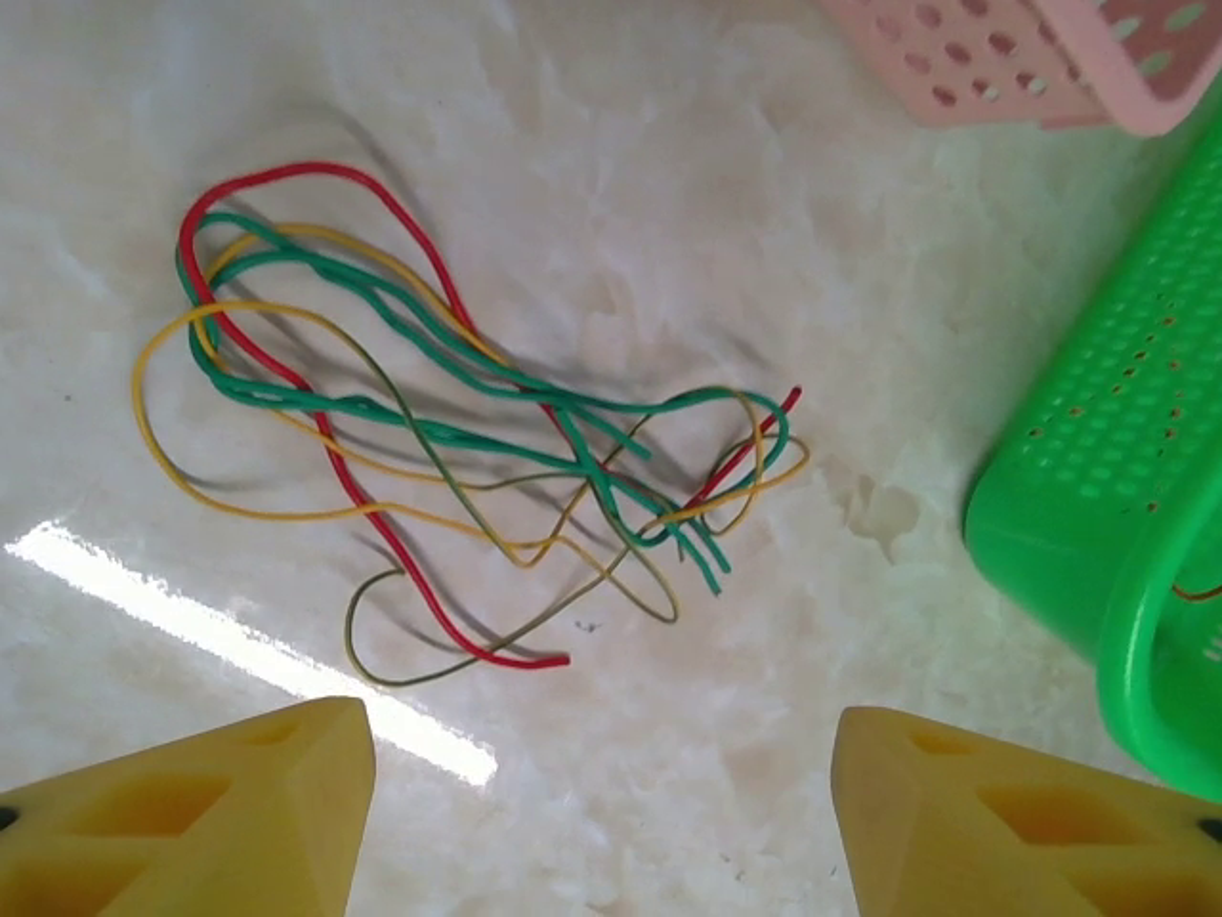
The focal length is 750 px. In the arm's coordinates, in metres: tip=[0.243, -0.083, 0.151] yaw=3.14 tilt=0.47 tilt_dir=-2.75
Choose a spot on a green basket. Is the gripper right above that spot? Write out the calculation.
Green basket: pixel (1096, 497)
Spot straight below the gripper: (398, 459)
Error right in the image ≈ 0.217 m
Error up in the image ≈ -0.022 m
Image right, in the arm's axes = (cos(yaw), sin(yaw)) = (cos(3.14), sin(3.14)) = (-1.000, 0.002)
Image up, in the arm's axes = (-sin(yaw), cos(yaw)) = (-0.002, -1.000)
Move = error right × image right + error up × image up = 0.217 × (-1.000, 0.002) + (-0.022) × (-0.002, -1.000) = (-0.217, 0.022) m
New position = tip + move = (0.243, -0.083) + (-0.217, 0.022) = (0.026, -0.061) m
Distance to move = √((-0.217)² + 0.022²) = 0.218 m
Lined up (within 0.02 m)? 0.218 ≥ 0.02, so no
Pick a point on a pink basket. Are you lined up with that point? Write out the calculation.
Pink basket: pixel (1117, 77)
Spot straight below the gripper: (398, 459)
Error right in the image ≈ 0.156 m
Error up in the image ≈ 0.097 m
Image right, in the arm's axes = (cos(yaw), sin(yaw)) = (cos(3.14), sin(3.14)) = (-1.000, 0.002)
Image up, in the arm's axes = (-sin(yaw), cos(yaw)) = (-0.002, -1.000)
Move = error right × image right + error up × image up = 0.156 × (-1.000, 0.002) + 0.097 × (-0.002, -1.000) = (-0.156, -0.097) m
New position = tip + move = (0.243, -0.083) + (-0.156, -0.097) = (0.087, -0.180) m
Distance to move = √((-0.156)² + (-0.097)²) = 0.184 m
Lined up (within 0.02 m)? 0.184 ≥ 0.02, so no
